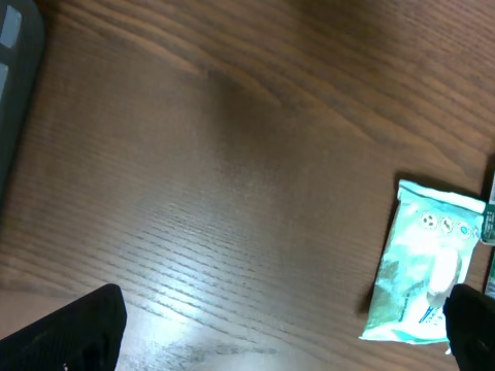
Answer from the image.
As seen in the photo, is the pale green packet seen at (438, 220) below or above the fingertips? above
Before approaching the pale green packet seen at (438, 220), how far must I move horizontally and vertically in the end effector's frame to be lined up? 11.5 cm right; 5.8 cm down
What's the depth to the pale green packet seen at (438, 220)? 24.5 cm
